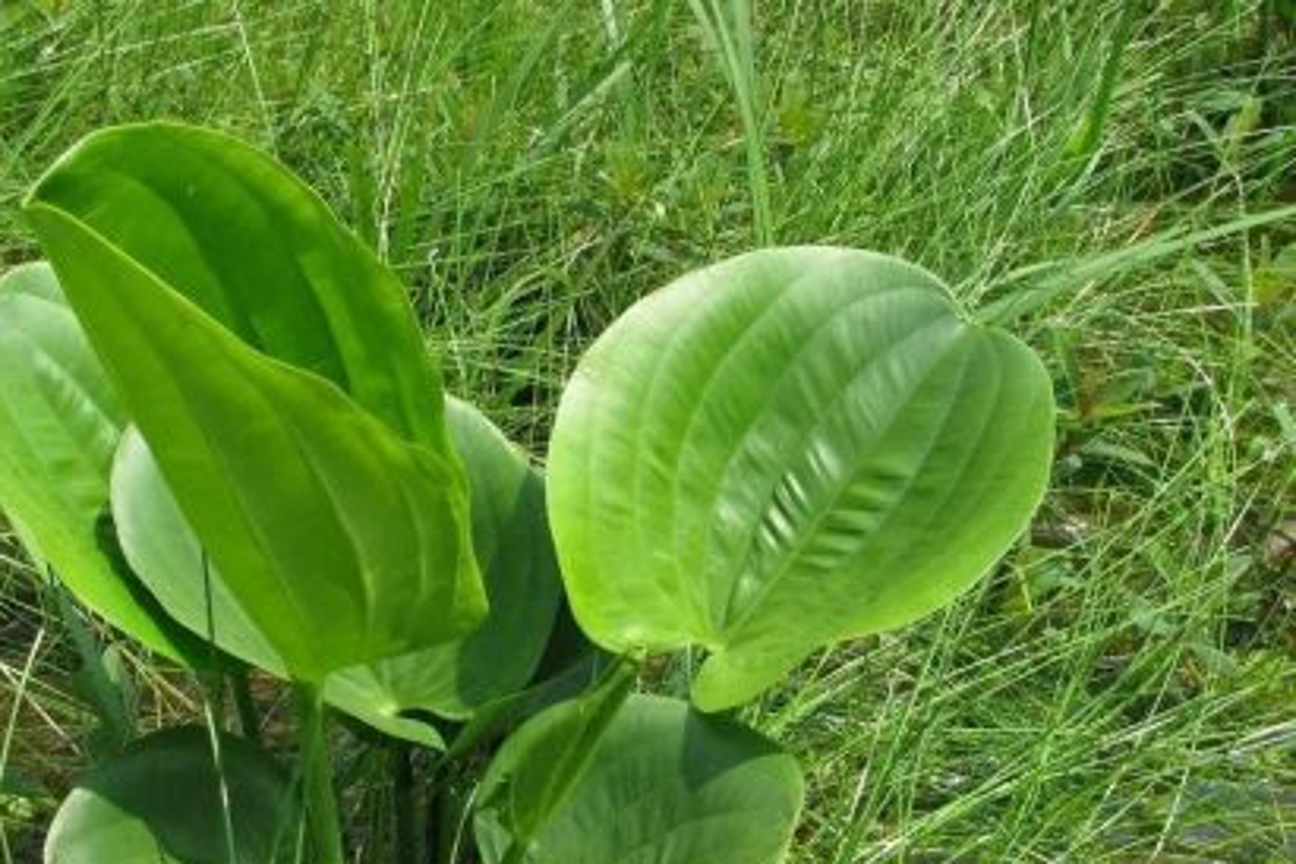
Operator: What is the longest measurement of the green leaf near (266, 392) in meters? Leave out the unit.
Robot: 0.187
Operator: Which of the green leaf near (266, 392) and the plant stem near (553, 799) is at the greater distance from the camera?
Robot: plant stem
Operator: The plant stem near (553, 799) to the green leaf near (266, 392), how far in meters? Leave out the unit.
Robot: 0.239
